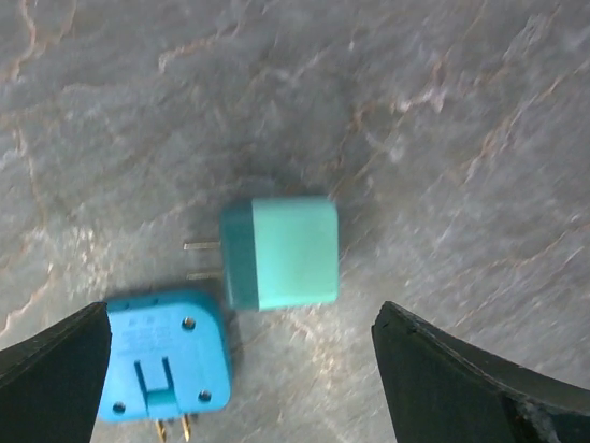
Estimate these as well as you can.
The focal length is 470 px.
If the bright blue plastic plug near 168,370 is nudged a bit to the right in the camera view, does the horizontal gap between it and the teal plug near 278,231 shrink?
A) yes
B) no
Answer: A
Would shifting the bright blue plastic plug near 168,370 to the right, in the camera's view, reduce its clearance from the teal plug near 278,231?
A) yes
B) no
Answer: A
